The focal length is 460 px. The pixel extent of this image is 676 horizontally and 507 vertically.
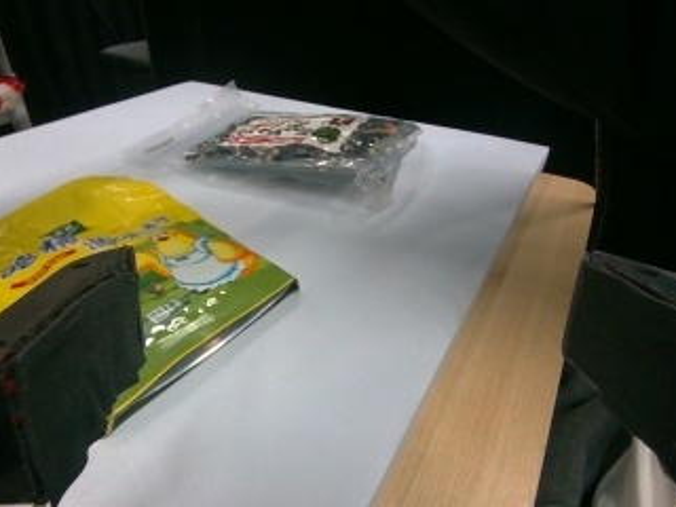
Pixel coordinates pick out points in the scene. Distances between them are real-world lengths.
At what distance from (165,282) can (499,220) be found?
252mm

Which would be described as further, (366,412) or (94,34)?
(94,34)

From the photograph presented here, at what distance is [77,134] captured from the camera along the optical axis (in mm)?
481

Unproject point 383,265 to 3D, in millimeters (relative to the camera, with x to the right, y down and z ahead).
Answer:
(30, 8, 309)

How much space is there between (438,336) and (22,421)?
222mm

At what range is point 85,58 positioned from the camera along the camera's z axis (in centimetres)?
198.3

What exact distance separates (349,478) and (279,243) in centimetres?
17.5

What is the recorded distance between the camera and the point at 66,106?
6.626 feet

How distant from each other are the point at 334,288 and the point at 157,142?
0.944 ft

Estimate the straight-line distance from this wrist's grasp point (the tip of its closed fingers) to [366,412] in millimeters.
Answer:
118

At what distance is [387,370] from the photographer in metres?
0.234

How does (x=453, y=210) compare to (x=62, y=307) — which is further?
(x=453, y=210)

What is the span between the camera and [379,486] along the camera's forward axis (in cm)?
18.5

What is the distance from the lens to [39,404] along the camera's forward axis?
0.197ft

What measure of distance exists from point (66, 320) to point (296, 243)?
259 millimetres

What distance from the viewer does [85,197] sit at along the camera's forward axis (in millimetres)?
325

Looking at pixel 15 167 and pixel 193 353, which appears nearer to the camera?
pixel 193 353

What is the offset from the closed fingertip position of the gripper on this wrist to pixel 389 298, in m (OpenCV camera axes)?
(0.028, 0.020, 0.167)

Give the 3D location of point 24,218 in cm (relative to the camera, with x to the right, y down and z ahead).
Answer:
(-21.8, -2.4, 30.4)

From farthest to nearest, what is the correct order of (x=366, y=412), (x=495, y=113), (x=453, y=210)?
1. (x=495, y=113)
2. (x=453, y=210)
3. (x=366, y=412)

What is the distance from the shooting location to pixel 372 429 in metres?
0.205

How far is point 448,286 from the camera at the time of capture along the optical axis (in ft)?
0.962

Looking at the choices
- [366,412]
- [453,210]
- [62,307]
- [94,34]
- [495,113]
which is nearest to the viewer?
[62,307]

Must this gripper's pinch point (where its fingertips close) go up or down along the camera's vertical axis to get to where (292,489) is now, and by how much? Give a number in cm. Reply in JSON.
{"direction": "down", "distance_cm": 8.6}

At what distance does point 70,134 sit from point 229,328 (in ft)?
1.228

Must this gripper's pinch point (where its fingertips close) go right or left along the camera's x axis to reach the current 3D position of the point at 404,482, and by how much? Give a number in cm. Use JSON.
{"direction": "right", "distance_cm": 2.7}

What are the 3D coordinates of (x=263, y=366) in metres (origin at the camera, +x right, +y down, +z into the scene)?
(-0.038, 0.057, 0.231)
